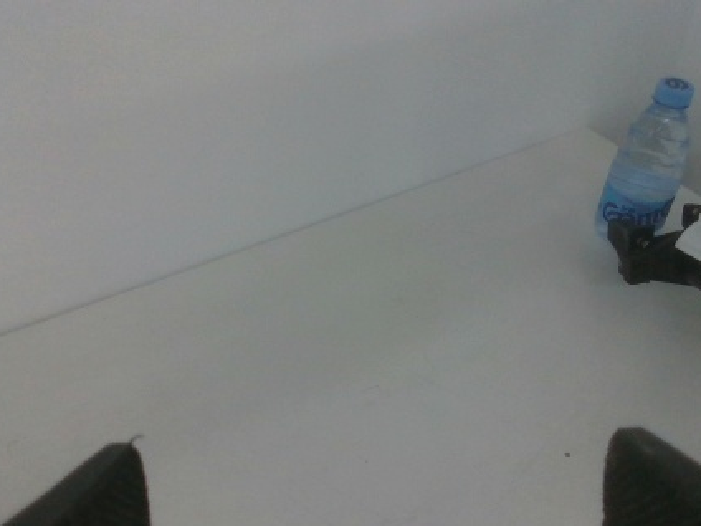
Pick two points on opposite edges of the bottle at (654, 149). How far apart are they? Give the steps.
Actual span ≈ 13.3 cm
Edges: (628, 219), (682, 79)
Apparent span = sqrt((682 - 628)^2 + (219 - 79)^2) = 150 px
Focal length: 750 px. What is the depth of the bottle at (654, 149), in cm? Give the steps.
Depth = focal length * actual span / apparent span = 750 * 13.3 / 150 = 66.5 cm
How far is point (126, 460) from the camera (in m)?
0.108
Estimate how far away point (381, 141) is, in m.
0.747
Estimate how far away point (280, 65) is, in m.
0.627
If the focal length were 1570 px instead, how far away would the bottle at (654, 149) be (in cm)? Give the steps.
Depth = focal length * actual span / apparent span = 1570 * 13.3 / 150 = 139.2 cm
